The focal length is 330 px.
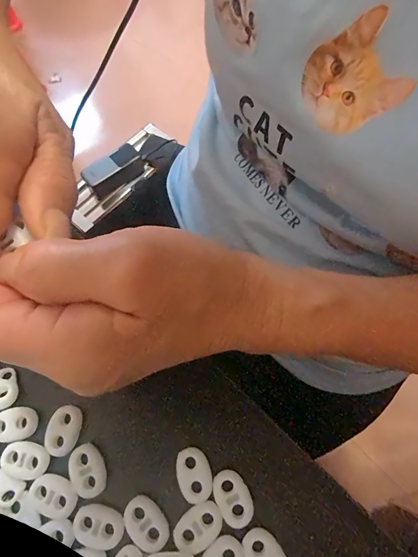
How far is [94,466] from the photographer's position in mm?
153

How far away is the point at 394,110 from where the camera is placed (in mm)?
144

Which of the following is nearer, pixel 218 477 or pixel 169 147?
pixel 218 477

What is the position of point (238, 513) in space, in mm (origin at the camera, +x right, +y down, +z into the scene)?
(13, 102, 143)

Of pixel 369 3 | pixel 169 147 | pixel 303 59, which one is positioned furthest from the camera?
pixel 169 147

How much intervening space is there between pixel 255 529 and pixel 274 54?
222 millimetres

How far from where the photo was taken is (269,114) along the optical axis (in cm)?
18.9

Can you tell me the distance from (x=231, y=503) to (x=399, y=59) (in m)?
0.203

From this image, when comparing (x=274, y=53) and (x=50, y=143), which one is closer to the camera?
(x=50, y=143)

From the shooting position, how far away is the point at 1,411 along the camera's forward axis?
16.4 cm

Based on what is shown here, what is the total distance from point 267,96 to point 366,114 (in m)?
0.057

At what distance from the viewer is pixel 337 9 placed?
14.0 centimetres

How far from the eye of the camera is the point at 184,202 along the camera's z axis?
0.331 metres

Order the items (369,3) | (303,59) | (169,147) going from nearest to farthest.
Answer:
1. (369,3)
2. (303,59)
3. (169,147)

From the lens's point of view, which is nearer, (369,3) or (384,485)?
(369,3)

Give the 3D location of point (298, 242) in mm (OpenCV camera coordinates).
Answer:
(63, -25, 230)

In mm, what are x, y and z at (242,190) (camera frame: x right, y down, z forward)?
(26, -68, 253)

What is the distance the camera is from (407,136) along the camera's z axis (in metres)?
0.143

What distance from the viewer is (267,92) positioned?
182mm

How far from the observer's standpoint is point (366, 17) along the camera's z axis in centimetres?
13.6

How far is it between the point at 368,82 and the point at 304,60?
0.031 meters

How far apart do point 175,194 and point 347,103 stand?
22.8cm

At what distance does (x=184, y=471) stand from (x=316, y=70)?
19.8 cm
